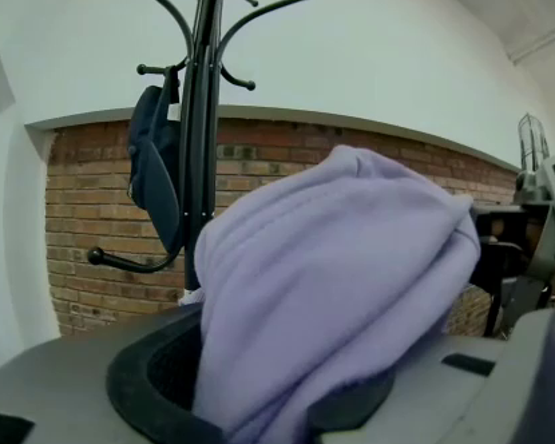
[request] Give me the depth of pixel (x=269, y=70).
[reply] around 54.9 centimeters
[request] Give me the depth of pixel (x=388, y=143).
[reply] around 82.8 centimeters
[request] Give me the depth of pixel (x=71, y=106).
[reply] around 39.0 centimeters
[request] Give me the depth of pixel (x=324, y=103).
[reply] around 60.0 centimeters
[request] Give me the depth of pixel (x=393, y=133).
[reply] around 75.0 centimeters
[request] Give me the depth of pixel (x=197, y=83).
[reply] around 24.1 centimeters
